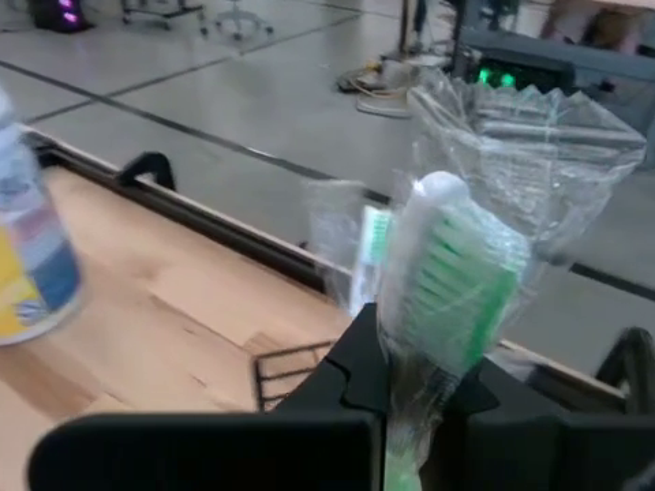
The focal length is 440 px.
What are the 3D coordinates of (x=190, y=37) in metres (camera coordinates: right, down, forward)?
(-1.290, -1.967, 4.263)

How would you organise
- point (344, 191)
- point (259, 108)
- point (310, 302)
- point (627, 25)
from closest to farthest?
point (344, 191) < point (310, 302) < point (627, 25) < point (259, 108)

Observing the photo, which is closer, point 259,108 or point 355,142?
point 355,142

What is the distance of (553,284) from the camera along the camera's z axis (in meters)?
1.717

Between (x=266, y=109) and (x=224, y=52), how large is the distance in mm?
1311

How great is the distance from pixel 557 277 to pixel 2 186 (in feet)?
6.046

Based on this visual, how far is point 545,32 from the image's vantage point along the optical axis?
2.739 meters

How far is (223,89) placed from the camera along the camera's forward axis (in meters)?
3.257

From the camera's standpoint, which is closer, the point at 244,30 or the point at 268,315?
the point at 268,315

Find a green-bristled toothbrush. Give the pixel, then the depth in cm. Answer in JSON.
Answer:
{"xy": [441, 292], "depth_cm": 7.3}

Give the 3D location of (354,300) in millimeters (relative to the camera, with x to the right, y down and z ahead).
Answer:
(15, 30, 243)

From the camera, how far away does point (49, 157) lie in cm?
63.7

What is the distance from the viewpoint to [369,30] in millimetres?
4597

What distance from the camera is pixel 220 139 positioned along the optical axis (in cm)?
263.8

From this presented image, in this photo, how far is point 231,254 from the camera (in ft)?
1.631

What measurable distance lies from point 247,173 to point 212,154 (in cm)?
29.8

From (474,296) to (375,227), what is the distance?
0.494 feet

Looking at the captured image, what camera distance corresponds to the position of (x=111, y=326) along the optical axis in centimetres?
41.5
